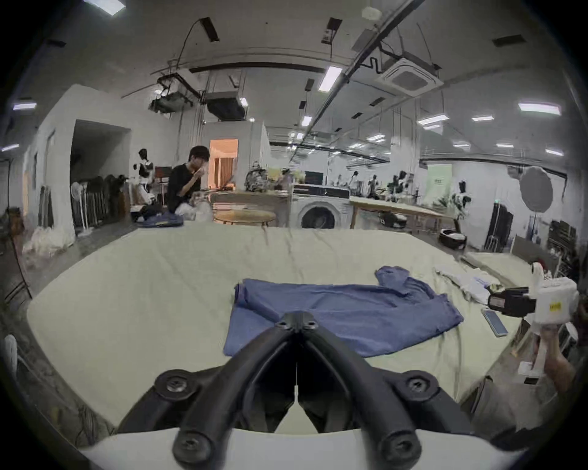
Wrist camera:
1. The spot at column 381, row 279 is how far from the camera? Answer in centimeters. Return JSON.
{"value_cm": 56.2}
2. i need the depth for the spot at column 220, row 158
Answer in centimeters. Return JSON.
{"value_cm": 615.8}
3. the spot at column 252, row 126 further than 280 cm from cam
Return JSON.
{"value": true}
4. Say how far the spot at column 252, row 126 is from the spot at column 381, row 279. Answer in centimeters. Return JSON.
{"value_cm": 693.3}
5. From the camera's point of view, which is nearer: the spot at column 189, row 202 or the spot at column 315, row 254? Return JSON.
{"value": "spot at column 315, row 254"}
6. How far does the camera sit from the spot at column 191, row 272? Answer in centimeters. Return JSON.
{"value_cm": 50.9}
